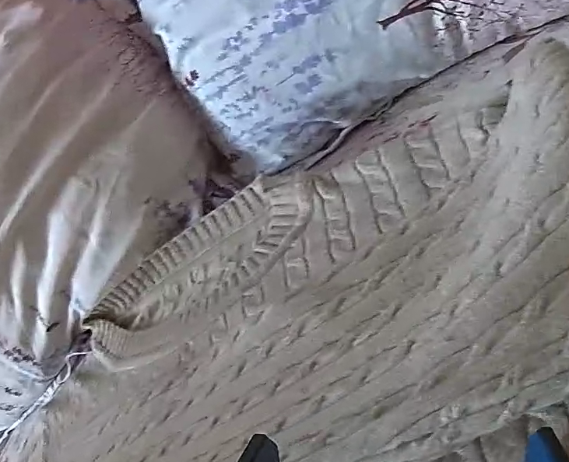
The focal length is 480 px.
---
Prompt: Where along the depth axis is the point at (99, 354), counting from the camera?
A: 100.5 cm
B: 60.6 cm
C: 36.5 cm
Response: C

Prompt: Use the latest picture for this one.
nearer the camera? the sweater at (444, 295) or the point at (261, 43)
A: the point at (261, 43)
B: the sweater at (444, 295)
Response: B

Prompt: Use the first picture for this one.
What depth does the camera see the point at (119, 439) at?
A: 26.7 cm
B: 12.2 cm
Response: A

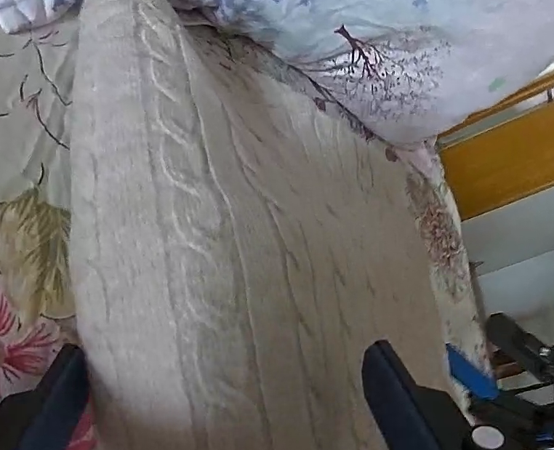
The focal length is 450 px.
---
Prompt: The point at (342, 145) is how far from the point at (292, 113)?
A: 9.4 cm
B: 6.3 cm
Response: B

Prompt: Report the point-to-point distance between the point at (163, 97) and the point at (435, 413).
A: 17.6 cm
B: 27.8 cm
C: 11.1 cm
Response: C

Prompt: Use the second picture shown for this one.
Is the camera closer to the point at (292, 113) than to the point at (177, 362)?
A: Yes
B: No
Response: B

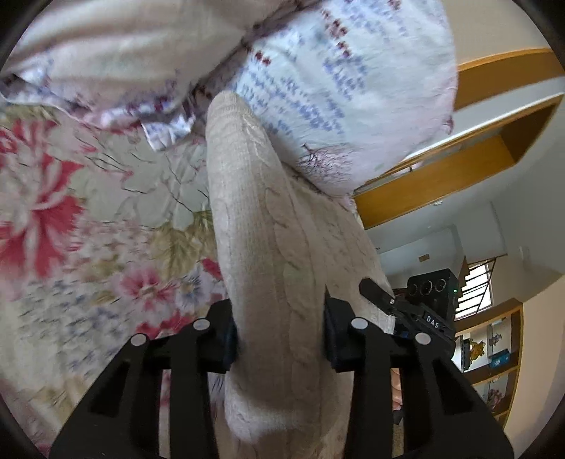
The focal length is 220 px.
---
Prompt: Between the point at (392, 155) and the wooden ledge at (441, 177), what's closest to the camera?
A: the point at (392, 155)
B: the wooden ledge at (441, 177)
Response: A

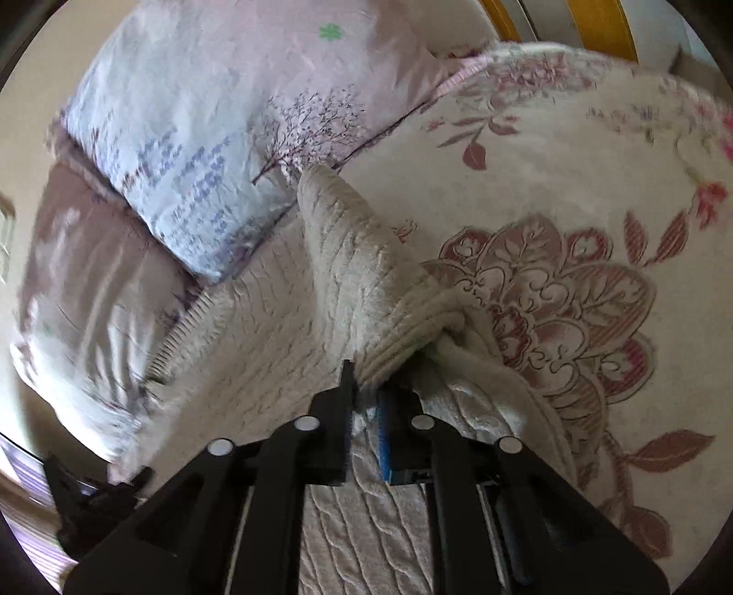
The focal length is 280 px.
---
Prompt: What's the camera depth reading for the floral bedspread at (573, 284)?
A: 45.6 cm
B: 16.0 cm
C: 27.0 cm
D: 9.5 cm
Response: D

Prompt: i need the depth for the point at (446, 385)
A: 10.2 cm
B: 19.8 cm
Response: A

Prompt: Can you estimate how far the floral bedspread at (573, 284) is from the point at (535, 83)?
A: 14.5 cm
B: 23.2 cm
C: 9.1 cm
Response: B

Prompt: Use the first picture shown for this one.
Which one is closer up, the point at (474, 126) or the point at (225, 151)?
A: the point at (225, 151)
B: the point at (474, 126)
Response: B

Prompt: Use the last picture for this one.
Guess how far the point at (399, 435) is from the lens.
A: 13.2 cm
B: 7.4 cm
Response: B

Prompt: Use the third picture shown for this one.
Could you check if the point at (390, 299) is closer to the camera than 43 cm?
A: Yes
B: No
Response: A

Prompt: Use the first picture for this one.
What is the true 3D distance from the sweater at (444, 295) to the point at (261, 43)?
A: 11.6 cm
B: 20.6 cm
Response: B

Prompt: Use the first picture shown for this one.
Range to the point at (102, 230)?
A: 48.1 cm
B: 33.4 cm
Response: B

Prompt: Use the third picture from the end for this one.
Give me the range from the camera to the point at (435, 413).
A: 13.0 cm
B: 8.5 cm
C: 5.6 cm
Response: B

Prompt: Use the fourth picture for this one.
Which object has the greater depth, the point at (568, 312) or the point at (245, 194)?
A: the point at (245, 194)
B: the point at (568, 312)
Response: A

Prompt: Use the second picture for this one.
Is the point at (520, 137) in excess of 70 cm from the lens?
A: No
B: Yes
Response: B

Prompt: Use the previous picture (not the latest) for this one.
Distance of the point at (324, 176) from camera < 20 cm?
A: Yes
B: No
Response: B

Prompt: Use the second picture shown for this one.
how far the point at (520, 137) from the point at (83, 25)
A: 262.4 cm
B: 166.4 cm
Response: B

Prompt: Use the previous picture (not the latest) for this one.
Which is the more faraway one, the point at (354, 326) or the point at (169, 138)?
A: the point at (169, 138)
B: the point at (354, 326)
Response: A

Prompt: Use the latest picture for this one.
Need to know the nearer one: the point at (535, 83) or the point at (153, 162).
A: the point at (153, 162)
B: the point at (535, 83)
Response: B

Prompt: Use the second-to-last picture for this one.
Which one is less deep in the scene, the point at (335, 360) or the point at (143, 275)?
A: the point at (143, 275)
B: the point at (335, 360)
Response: B

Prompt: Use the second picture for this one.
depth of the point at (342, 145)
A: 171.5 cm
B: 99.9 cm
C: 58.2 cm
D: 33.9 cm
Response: D

